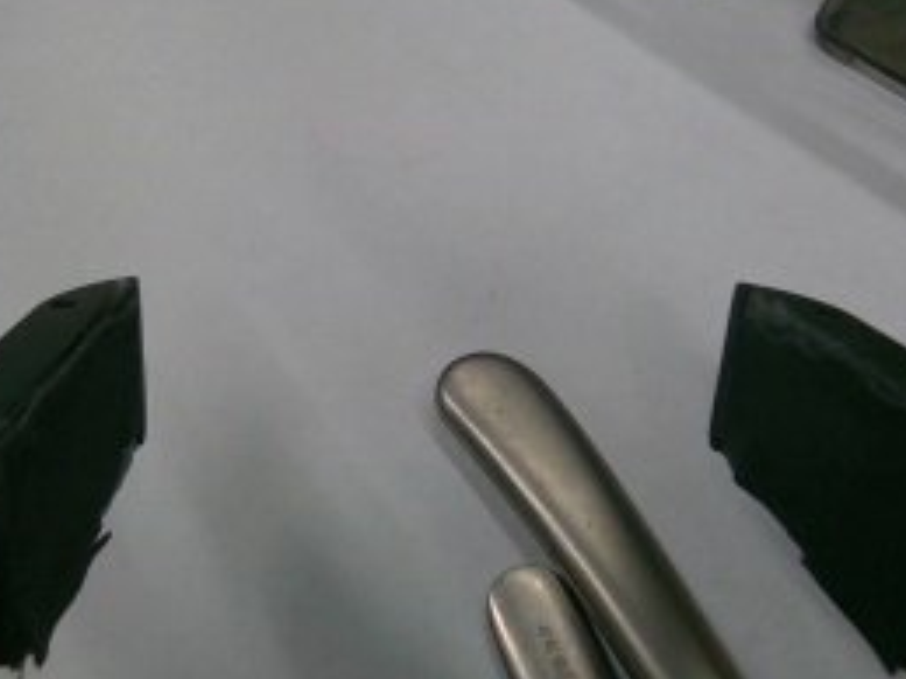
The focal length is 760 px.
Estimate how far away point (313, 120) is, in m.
0.177
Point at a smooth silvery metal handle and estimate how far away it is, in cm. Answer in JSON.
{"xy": [515, 428], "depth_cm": 12.4}
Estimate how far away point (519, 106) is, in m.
0.175
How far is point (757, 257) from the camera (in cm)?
14.5
